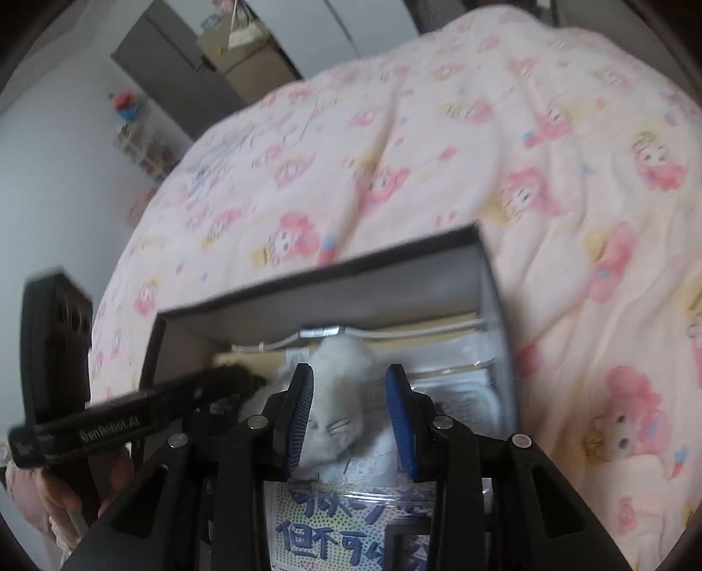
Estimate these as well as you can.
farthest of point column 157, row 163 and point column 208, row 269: point column 157, row 163
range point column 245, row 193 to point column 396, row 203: 32.2 cm
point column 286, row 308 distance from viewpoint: 19.9 cm
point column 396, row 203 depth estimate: 28.5 cm
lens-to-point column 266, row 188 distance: 42.9 cm
